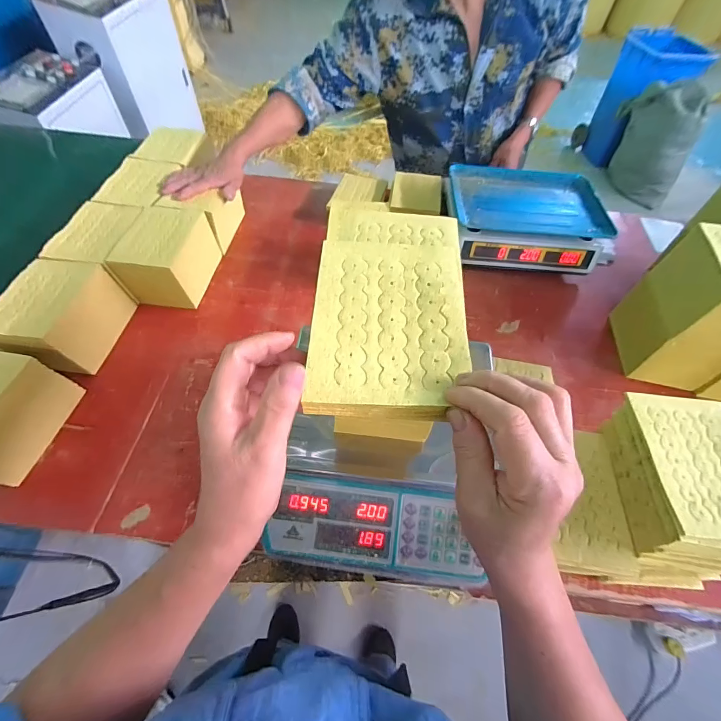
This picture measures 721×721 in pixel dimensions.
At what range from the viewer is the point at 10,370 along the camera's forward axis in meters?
0.47

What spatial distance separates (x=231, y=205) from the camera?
75.5cm

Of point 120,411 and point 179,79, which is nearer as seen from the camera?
point 120,411

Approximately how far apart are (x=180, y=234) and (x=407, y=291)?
54.0 centimetres

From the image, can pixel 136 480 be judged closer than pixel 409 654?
Yes

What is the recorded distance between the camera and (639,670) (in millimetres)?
1099

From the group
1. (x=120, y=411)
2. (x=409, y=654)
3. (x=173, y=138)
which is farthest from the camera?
(x=409, y=654)

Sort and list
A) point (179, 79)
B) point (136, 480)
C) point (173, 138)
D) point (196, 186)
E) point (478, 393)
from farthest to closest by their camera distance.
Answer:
1. point (179, 79)
2. point (173, 138)
3. point (196, 186)
4. point (136, 480)
5. point (478, 393)

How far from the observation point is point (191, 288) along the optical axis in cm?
66.9

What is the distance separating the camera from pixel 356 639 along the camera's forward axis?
1.10 meters

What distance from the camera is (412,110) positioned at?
89.1 centimetres

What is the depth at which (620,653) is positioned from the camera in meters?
1.13

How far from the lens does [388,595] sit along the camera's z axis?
1.15 m

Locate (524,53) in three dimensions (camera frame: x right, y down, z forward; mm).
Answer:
(366, -684, 783)

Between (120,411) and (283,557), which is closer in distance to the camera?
(283,557)

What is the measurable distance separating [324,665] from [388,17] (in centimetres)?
112.8

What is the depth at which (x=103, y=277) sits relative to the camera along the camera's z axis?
594 millimetres

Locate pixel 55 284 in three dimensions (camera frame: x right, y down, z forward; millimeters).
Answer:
(-498, -124, 566)

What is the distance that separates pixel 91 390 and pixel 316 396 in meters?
0.56

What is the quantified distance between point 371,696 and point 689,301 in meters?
0.66

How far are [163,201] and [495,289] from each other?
70.6 cm

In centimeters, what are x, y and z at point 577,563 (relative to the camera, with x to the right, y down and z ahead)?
(23.8, 22.3, 38.1)

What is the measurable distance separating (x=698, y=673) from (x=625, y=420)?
1.33 meters
